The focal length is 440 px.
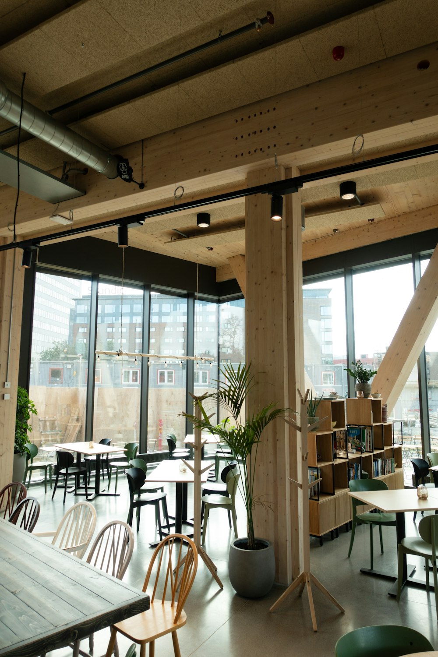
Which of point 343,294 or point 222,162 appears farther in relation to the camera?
point 343,294

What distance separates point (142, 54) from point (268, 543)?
15.0ft

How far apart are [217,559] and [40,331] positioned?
18.7 ft

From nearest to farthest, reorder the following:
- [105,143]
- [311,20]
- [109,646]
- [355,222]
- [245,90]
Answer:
[109,646] → [311,20] → [245,90] → [105,143] → [355,222]

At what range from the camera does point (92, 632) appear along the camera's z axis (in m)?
1.99

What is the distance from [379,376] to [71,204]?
5437 mm

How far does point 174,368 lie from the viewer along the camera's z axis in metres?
10.5

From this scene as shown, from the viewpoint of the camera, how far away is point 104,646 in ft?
10.7

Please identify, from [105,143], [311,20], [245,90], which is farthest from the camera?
[105,143]

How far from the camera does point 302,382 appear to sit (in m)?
4.83

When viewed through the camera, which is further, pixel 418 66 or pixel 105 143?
pixel 105 143

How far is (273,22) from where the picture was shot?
11.7 feet

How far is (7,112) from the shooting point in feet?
13.1

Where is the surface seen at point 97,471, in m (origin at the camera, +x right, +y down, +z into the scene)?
(-2.04, 2.40, 7.48)

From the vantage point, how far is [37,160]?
5863 mm

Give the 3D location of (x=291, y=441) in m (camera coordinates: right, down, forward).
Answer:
(0.72, 1.12, 4.41)

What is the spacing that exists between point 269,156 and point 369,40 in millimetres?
1283

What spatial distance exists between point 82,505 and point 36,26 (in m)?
3.82

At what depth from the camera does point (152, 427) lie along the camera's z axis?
10133 millimetres

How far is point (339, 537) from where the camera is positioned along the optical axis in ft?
18.6

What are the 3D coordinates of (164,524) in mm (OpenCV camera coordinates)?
(-744, 2649, 6023)

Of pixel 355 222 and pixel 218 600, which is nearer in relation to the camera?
pixel 218 600

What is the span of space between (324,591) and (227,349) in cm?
767
